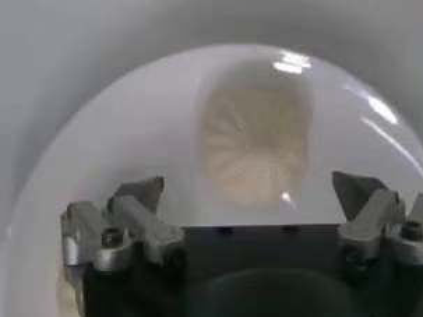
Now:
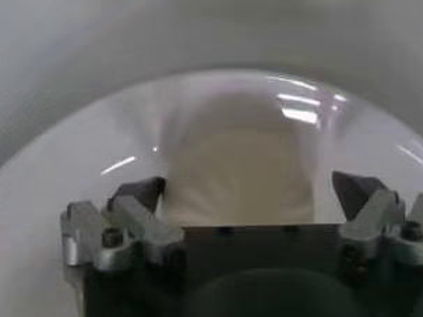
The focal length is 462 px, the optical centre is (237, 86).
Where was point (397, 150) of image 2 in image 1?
[371, 123]
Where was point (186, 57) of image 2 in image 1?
[217, 41]
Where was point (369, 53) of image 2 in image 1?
[357, 51]
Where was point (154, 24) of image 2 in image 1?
[195, 13]
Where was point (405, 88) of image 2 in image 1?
[383, 80]
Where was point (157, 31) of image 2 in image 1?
[196, 19]
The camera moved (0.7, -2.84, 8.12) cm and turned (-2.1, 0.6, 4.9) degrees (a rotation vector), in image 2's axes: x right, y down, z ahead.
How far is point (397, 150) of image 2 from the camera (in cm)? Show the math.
Match in image 1: (371, 123)
Lens distortion: small
Without the rotation = (371, 123) rotated by (2.1, -0.6, -4.9) degrees = (367, 95)
Parallax in y = 95 - 150 = -55 px
Pixels from centre = 95 - 86 = 9 px
Depth = (focal length * move down - pixels from centre * move ahead) / parallax = (462 * (-2.84) - 9 * 8.12) / (-55) = (-1312.08 - 73.08) / (-55) = -1385.16 / (-55) = 25.2 cm
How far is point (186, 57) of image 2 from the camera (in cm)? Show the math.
Match in image 1: (217, 41)
Lens distortion: small
Without the rotation = (217, 41) rotated by (2.1, -0.6, -4.9) degrees = (208, 26)
Parallax in y = 26 - 57 = -31 px
Pixels from centre = 26 - 86 = -60 px
Depth = (focal length * move down - pixels from centre * move ahead) / parallax = (462 * (-2.84) - (-60) * 8.12) / (-31) = (-1312.08 - (-487.2)) / (-31) = -824.88 / (-31) = 26.6 cm
